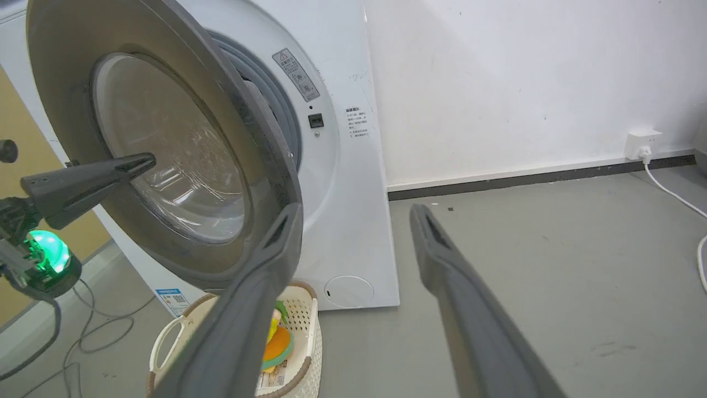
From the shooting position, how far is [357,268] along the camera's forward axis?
22.97 inches

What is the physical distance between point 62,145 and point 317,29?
457 millimetres

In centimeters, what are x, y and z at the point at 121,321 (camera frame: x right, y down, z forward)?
(-70.7, 37.3, 79.0)

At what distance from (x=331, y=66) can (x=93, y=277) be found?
1.266m

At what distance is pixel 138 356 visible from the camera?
26.50 inches

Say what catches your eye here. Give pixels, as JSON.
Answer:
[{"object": "white cable", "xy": [676, 195]}, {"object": "door", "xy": [166, 144]}]

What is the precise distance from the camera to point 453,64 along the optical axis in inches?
32.00

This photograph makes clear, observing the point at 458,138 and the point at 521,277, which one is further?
the point at 458,138

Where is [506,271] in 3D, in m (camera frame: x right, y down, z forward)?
(0.403, 0.190, 0.702)

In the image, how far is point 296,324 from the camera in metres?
0.614

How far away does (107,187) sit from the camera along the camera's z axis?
0.211 meters

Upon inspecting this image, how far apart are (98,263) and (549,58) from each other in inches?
69.20

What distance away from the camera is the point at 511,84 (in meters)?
0.829

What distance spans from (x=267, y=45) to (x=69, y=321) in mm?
1103

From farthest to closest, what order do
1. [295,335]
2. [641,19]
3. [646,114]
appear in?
[646,114] → [641,19] → [295,335]

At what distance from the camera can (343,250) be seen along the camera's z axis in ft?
1.835

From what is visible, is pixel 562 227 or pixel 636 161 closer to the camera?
pixel 562 227

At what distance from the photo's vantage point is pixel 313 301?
535 mm
